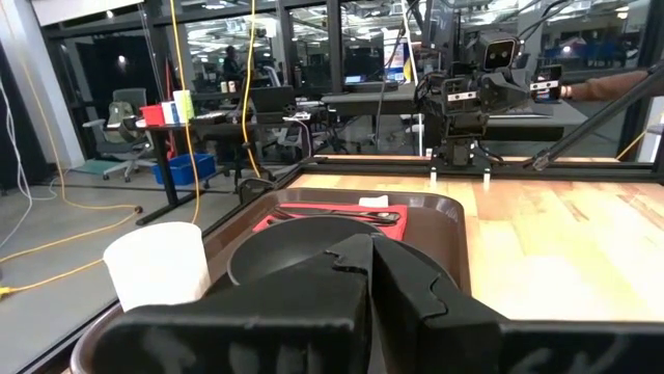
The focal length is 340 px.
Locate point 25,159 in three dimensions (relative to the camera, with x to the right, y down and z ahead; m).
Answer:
(-3.343, -0.335, 3.592)

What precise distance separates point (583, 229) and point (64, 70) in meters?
5.015

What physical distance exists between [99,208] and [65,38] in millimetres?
2151

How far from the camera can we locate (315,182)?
76.1cm

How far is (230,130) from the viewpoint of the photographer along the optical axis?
2202mm

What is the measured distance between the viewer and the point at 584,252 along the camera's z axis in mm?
426

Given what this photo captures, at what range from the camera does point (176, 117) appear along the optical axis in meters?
2.217

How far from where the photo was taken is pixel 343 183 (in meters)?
0.740

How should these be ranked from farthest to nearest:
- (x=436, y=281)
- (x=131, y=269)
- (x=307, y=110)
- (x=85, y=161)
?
(x=85, y=161) > (x=307, y=110) > (x=131, y=269) > (x=436, y=281)

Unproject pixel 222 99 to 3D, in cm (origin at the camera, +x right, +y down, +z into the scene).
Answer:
(-118.8, -96.1, 353.3)

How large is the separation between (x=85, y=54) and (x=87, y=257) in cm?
275.8

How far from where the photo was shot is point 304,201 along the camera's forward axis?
0.635 meters

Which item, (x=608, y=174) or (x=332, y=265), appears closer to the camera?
(x=332, y=265)

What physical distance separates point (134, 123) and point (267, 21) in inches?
64.94

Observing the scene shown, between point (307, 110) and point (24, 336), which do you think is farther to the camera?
point (307, 110)

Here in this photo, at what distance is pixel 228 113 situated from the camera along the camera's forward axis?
2.226 metres

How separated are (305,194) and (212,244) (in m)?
0.209

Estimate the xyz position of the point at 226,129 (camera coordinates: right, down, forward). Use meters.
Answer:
(-0.713, -0.401, 2.203)

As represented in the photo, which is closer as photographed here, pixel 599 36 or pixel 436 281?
pixel 436 281

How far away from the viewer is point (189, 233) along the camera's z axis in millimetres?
346

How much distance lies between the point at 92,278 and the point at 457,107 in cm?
225.6

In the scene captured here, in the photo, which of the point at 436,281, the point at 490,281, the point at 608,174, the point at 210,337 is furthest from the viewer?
the point at 608,174

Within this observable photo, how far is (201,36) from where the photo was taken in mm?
3598
